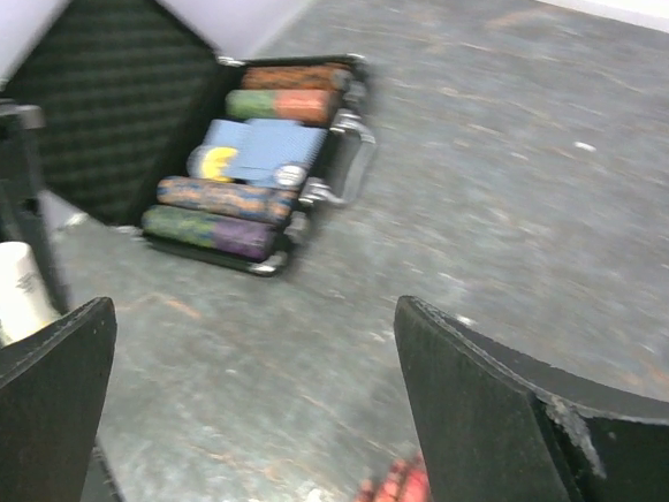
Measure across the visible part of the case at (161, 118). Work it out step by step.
Real size ≈ 41.2 cm
Edge pixels: (20, 69), (359, 187)
Apparent size = √((359 - 20)² + (187 - 69)²) = 359 px
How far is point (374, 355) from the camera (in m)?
0.447
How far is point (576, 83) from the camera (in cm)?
49.5
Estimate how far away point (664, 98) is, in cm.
45.0
